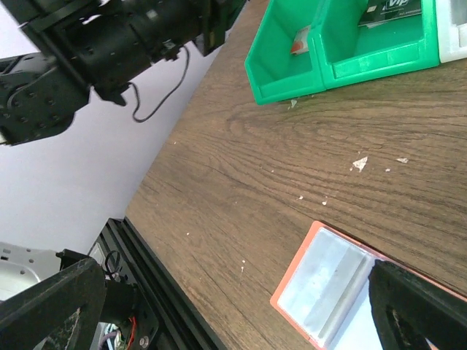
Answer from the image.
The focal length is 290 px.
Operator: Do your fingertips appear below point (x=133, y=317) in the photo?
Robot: no
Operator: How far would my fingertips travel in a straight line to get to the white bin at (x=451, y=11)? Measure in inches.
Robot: around 12.2 inches
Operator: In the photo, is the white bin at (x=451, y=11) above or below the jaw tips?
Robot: above
